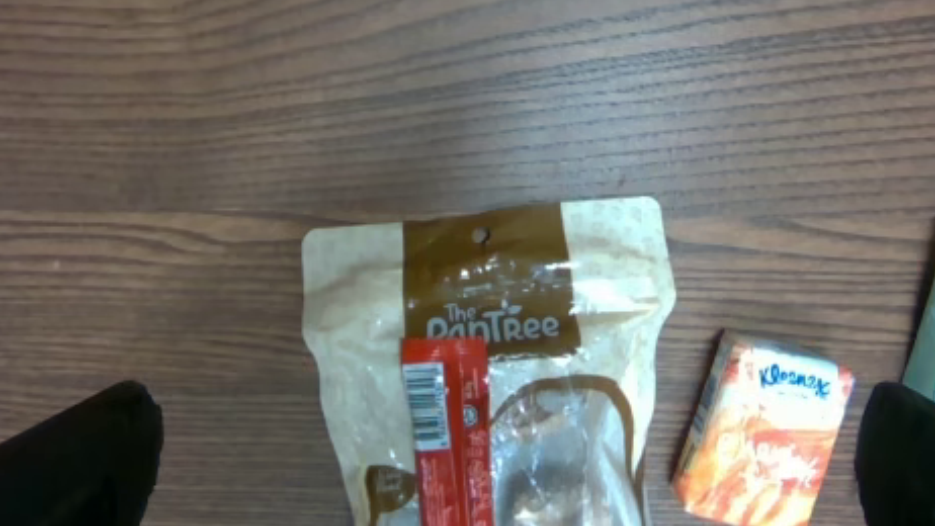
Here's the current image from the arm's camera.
- fingertips to the orange kleenex pack under 40 centimetres?
a. No b. Yes
- b
- fingertips to the red packet @ (444, 365), forward component along the gripper's pointing direction only?
a. 4.9 centimetres b. 20.3 centimetres c. 7.9 centimetres d. 12.7 centimetres
- d
- Is the red packet @ (444, 365) left or right of the gripper, and by how much?
a. 2.0 centimetres right b. 2.0 centimetres left
- b
